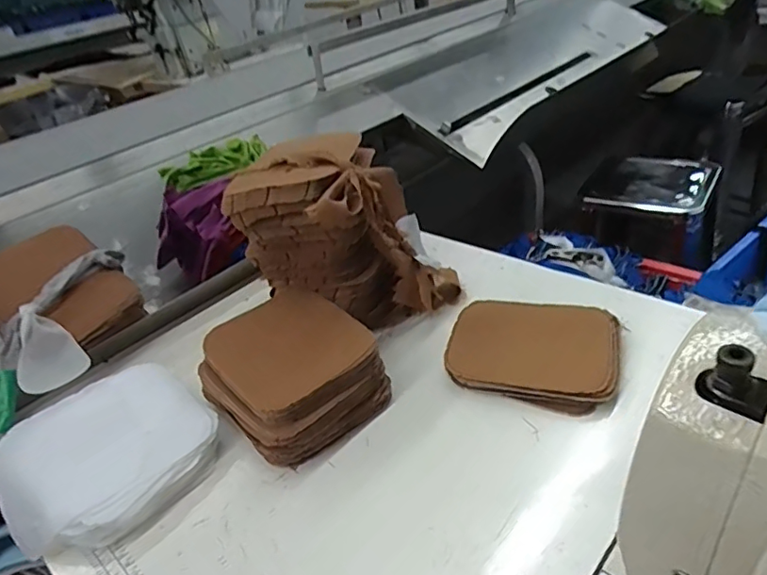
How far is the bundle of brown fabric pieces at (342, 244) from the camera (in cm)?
55.2
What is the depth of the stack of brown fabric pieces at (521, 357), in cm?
49.3
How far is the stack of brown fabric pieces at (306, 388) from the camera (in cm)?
48.5
